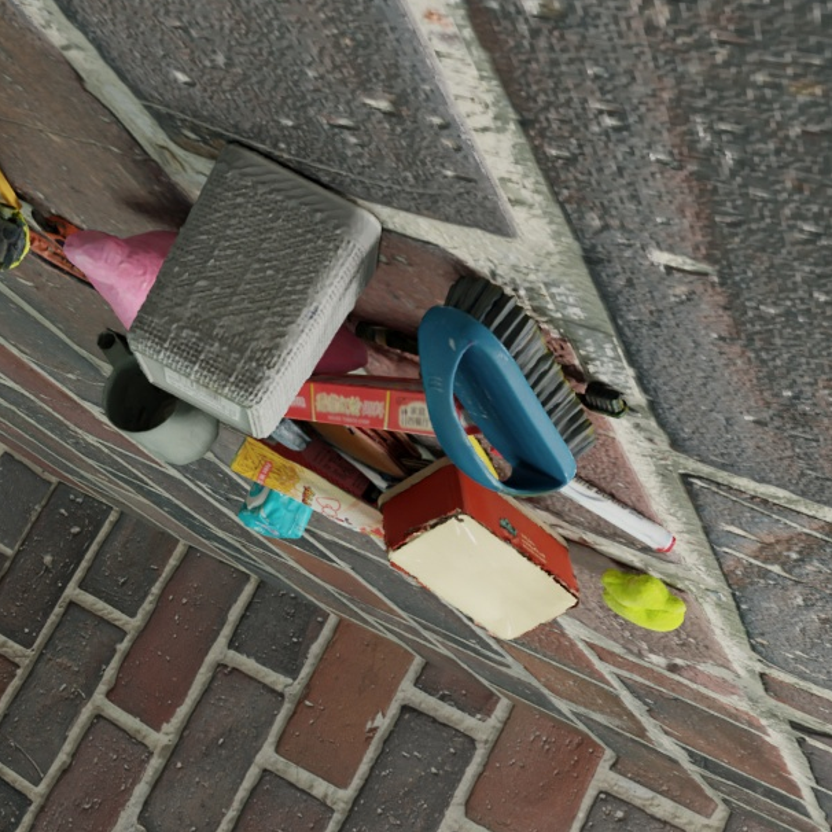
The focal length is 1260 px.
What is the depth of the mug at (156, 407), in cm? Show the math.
Edges: (97, 338), (213, 443)
True span across the view ≈ 15.3 cm
Span in pixels = sqrt((213 - 97)^2 + (443 - 338)^2) = 156 px
Distance = focal length * true span / span in pixels = 1260 * 15.3 / 156 = 123.6 cm
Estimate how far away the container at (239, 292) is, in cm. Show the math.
Edges: (314, 181), (194, 405)
True span across the view ≈ 13.0 cm
Span in pixels = sqrt((314 - 194)^2 + (405 - 181)^2) = 254 px
Distance = focal length * true span / span in pixels = 1260 * 13.0 / 254 = 64.5 cm
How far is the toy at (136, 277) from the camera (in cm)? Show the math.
Edges: (70, 261), (352, 332)
True span across the view ≈ 18.0 cm
Span in pixels = sqrt((352 - 70)^2 + (332 - 261)^2) = 291 px
Distance = focal length * true span / span in pixels = 1260 * 18.0 / 291 = 77.9 cm
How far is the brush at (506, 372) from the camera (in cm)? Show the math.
Edges: (449, 288), (562, 489)
True span across the view ≈ 12.1 cm
Span in pixels = sqrt((562 - 449)^2 + (489 - 288)^2) = 231 px
Distance = focal length * true span / span in pixels = 1260 * 12.1 / 231 = 66.0 cm
